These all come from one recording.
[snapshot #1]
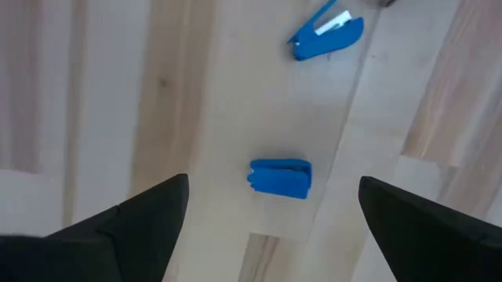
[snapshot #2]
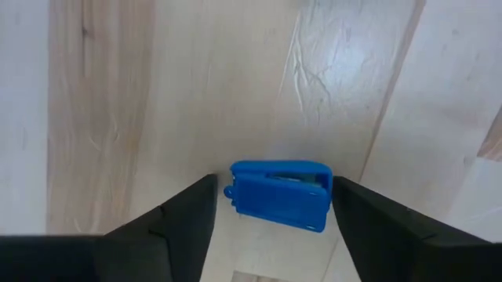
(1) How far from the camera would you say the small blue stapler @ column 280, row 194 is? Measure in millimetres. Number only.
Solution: 91
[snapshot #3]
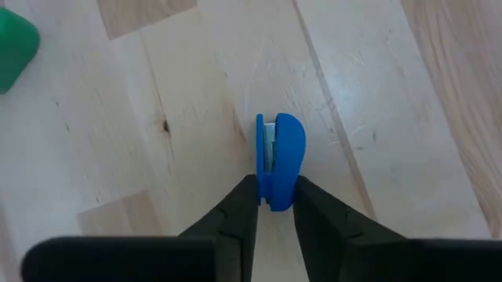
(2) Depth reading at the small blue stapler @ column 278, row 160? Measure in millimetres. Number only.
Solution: 99
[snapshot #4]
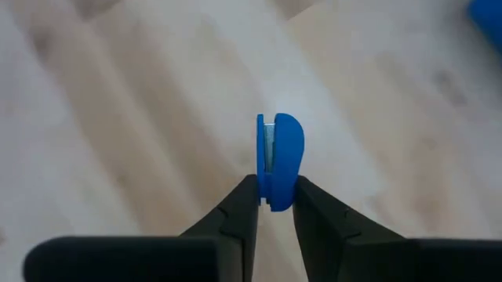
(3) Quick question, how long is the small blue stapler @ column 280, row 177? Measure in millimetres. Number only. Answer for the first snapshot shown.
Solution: 39
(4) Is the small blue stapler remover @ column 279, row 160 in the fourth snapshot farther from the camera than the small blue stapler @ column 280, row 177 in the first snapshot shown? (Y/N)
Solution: N
